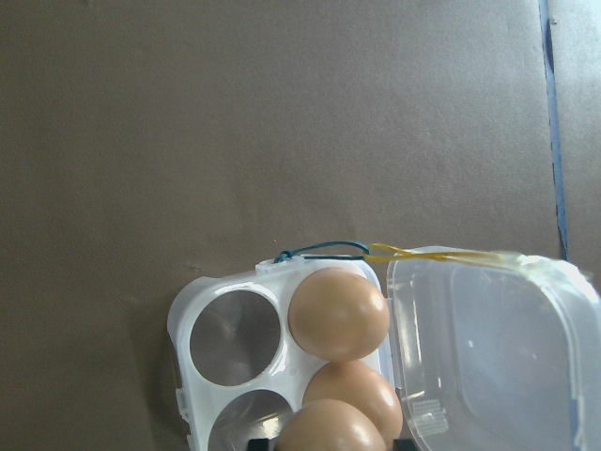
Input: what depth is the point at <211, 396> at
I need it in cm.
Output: 18.8 cm
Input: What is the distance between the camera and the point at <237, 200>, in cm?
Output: 22.3 cm
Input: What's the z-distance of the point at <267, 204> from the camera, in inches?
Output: 9.1 in
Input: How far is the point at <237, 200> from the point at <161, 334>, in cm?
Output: 7.5 cm
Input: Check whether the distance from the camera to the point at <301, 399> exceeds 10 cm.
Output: Yes
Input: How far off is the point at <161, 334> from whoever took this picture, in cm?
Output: 20.8 cm
